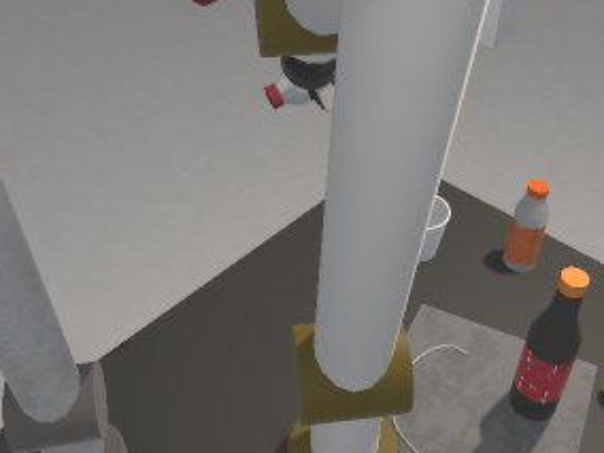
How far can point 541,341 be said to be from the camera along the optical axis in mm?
836

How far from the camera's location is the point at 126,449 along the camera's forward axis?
878mm

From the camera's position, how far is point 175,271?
218.3cm

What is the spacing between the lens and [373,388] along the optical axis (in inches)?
28.13

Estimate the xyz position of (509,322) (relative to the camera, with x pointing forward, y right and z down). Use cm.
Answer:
(104.2, 29.8, 13.5)

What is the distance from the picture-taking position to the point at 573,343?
82.7 cm

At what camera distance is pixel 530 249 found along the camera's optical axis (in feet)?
3.55

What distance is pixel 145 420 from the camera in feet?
3.05

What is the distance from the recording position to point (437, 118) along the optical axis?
1.352 ft

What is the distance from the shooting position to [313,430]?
81.4 centimetres

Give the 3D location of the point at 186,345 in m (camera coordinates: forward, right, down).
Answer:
(1.013, -0.159, 0.163)
